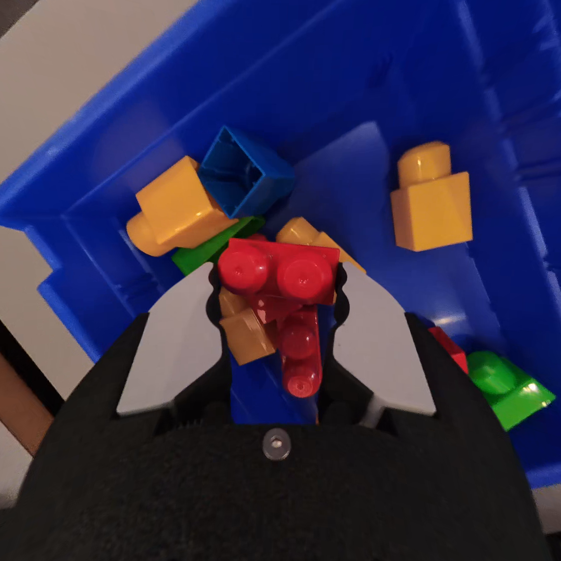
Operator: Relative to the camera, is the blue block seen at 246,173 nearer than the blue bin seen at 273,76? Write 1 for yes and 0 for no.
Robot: 0
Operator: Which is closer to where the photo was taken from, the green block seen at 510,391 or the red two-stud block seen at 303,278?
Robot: the red two-stud block
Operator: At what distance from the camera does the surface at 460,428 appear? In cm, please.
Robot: 5.5 cm
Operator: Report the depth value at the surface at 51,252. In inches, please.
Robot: 4.1 in
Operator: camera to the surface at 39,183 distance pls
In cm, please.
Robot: 8.9 cm
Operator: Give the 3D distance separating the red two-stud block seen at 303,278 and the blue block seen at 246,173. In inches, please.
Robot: 3.4 in
